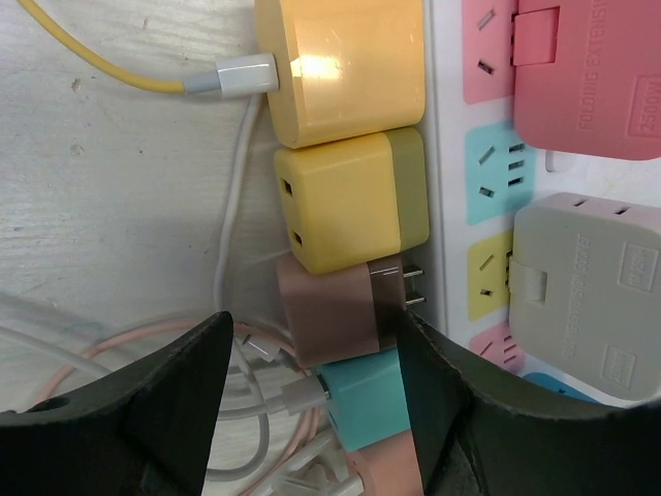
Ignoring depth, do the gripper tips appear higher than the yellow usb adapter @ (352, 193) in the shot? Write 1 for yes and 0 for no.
0.
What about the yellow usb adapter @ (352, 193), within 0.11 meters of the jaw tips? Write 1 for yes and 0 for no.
1
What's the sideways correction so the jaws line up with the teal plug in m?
Just about 0.021 meters right.
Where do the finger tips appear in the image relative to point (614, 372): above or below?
In the image, the finger tips are above point (614, 372).
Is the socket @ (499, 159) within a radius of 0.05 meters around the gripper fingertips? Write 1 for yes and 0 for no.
0
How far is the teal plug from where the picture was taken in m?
Roughly 0.162 meters.
